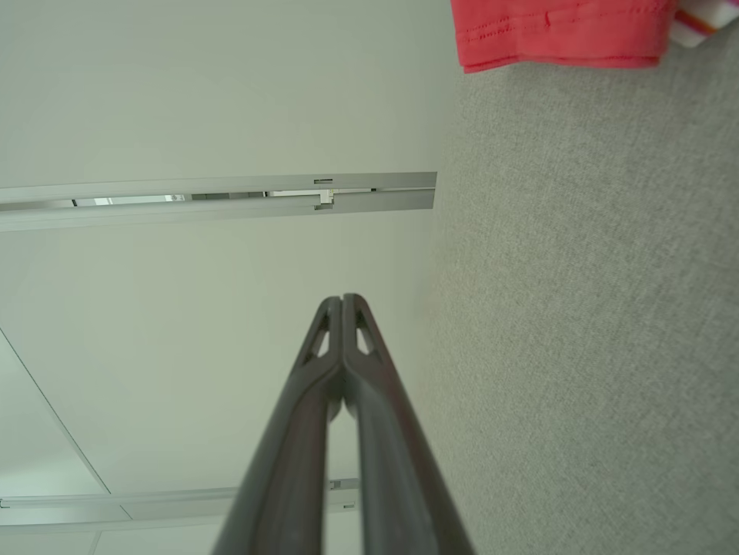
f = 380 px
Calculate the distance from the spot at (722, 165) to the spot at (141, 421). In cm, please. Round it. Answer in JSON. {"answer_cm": 114}
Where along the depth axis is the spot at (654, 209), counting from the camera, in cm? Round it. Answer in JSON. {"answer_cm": 15}
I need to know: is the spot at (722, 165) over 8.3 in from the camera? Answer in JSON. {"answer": false}
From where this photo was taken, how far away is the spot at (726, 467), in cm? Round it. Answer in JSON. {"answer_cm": 13}
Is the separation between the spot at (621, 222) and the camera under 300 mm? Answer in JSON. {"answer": true}
